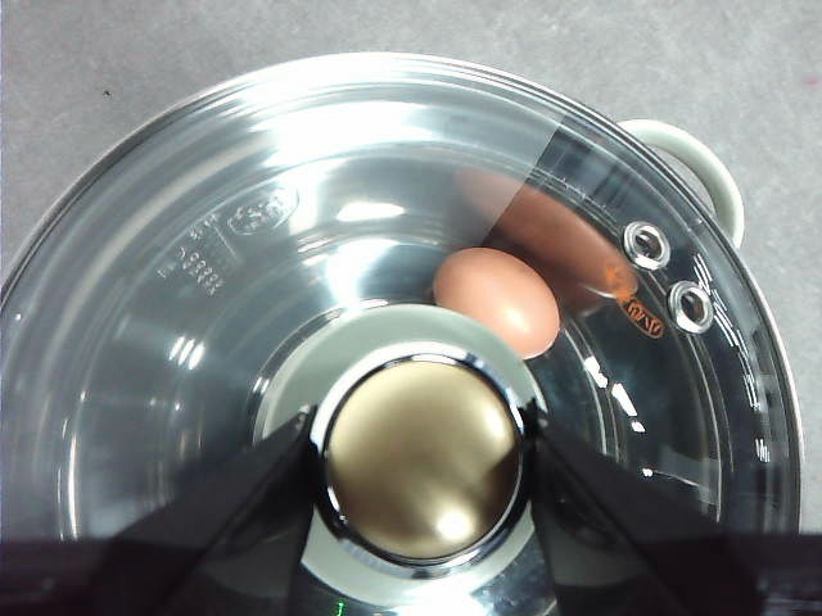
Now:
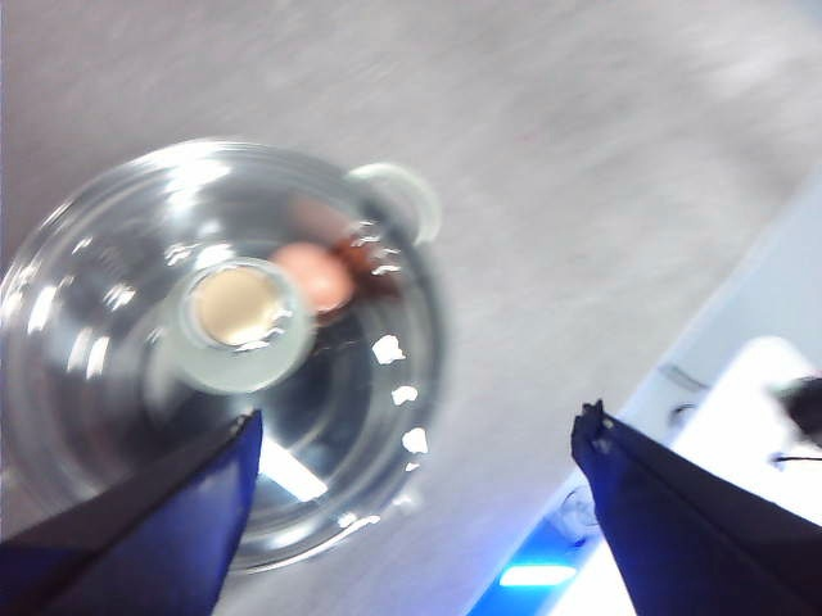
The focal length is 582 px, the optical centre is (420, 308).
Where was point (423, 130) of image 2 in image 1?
[664, 56]
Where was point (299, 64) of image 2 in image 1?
out of view
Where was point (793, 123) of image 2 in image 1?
out of view
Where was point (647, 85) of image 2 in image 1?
out of view
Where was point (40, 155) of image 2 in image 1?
[120, 78]
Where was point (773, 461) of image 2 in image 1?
out of view
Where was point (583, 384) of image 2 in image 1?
out of view
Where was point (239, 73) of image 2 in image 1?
out of view
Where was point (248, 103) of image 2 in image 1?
[410, 8]
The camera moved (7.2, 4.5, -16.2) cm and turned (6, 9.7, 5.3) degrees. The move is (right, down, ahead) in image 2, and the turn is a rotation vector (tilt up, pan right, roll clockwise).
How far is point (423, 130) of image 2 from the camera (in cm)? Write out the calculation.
Match in image 1: (664, 56)
Lens distortion: small
Corrected for the turn = (664, 56) rotated by (-6, -9.7, -5.3) degrees = (529, 121)
Disparity in x = 529 − 423 = 106 px
Pixels from centre = 529 − 420 = 109 px
Depth = (focal length × move right − pixels from centre × move ahead) ÷ disparity = (582 × 7.2 − 109 × (-16.2)) ÷ 106 = (4190.4 − (-1765.8)) ÷ 106 = 5956.2 ÷ 106 = 56.2 cm
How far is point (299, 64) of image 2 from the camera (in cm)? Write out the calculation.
Match in image 1: out of view, so can't triangulate
Depth ≈ 55.3 cm
